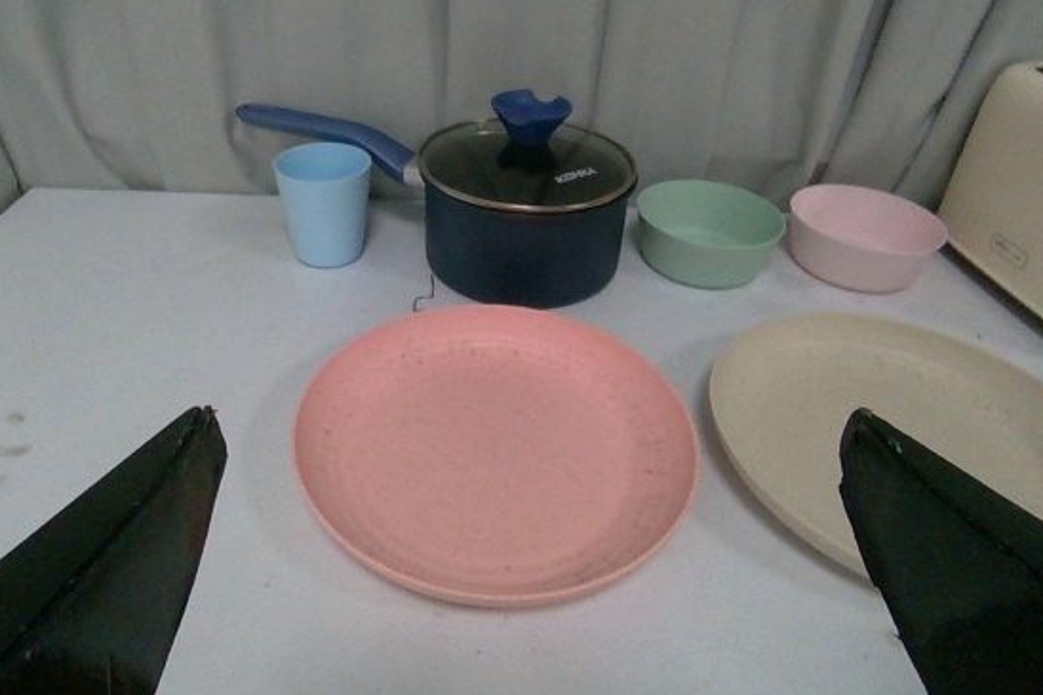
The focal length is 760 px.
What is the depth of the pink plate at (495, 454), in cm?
42.0
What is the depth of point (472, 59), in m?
0.627
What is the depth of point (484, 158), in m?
0.582
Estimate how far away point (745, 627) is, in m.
0.358
